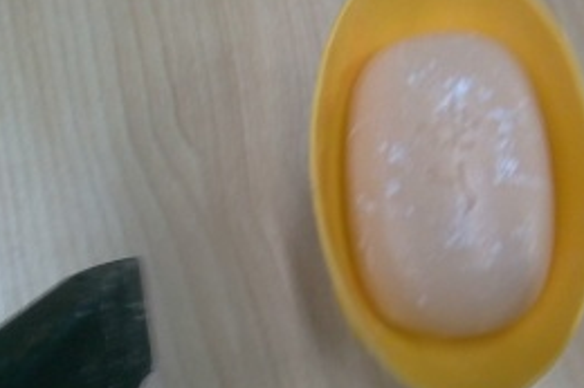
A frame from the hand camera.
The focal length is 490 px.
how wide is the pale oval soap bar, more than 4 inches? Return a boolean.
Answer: false
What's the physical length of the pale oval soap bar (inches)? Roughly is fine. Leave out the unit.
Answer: 3
